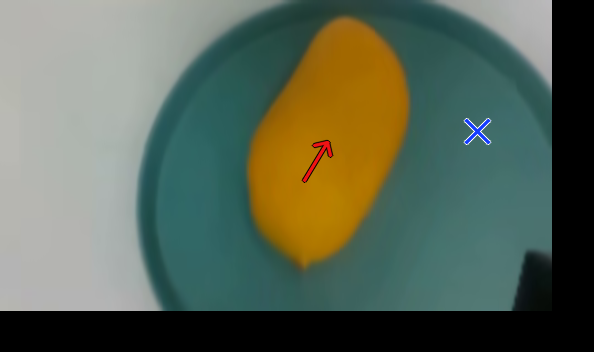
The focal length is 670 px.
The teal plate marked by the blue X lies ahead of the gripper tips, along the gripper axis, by 22.1 cm.
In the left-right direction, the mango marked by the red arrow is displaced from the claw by 4.3 cm right.
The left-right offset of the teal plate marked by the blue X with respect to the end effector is 12.9 cm right.
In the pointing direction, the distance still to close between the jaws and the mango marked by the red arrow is 16.7 cm.
